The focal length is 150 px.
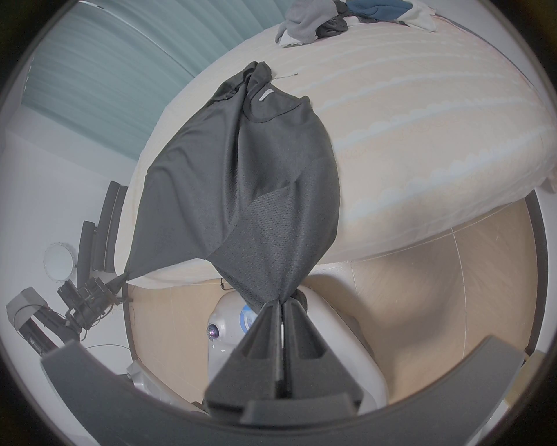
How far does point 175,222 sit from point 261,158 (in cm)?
20.0

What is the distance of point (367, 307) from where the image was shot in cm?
43.6

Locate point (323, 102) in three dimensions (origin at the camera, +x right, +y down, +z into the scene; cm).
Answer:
(6.3, -16.7, 16.7)

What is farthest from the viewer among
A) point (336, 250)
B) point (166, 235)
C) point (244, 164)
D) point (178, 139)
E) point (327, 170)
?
point (178, 139)

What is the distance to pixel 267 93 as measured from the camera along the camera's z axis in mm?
226

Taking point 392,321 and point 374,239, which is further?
point 392,321

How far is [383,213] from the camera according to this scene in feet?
0.401

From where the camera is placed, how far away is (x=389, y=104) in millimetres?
123

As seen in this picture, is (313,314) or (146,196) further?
(146,196)

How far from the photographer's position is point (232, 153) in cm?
20.4

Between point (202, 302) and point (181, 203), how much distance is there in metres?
0.744

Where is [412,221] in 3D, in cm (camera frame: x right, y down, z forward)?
(13.6, -0.2, 12.0)

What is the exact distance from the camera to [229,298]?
0.392 meters

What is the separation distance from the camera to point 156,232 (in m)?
0.290

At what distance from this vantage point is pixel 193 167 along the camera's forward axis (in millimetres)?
269

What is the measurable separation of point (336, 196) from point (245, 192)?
0.332 feet

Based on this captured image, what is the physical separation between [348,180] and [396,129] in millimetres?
83

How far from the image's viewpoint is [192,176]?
0.850 feet

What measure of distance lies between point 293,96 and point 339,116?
0.099 meters

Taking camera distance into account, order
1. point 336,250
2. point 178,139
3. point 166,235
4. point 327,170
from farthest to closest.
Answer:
point 178,139 → point 166,235 → point 336,250 → point 327,170

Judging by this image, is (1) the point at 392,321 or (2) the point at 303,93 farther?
(1) the point at 392,321

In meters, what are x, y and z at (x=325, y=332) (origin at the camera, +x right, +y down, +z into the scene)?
(0.103, 0.235, 0.271)

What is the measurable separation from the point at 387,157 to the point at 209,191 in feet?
0.774
